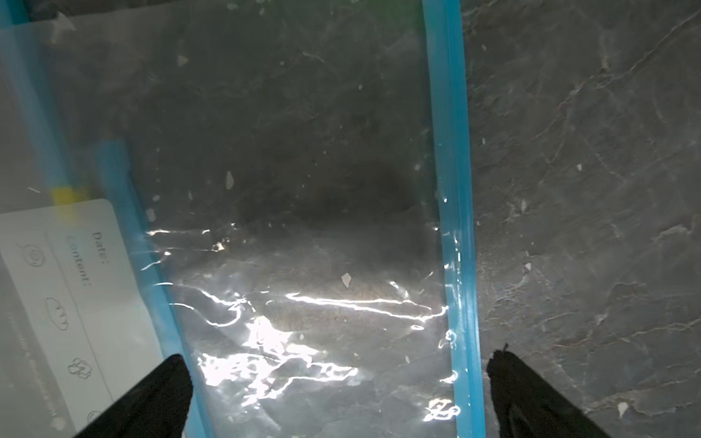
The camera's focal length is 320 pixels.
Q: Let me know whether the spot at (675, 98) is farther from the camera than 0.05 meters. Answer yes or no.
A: Yes.
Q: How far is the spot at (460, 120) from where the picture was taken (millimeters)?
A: The spot at (460, 120) has a depth from the camera of 118 millimeters.
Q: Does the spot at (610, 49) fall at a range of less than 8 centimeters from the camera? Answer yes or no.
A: No.
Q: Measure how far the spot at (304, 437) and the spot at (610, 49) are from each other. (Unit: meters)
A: A string stretched from the spot at (304, 437) to the spot at (610, 49) would measure 0.195 meters.
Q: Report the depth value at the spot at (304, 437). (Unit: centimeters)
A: From where the picture was taken, the spot at (304, 437) is about 15.3 centimeters away.
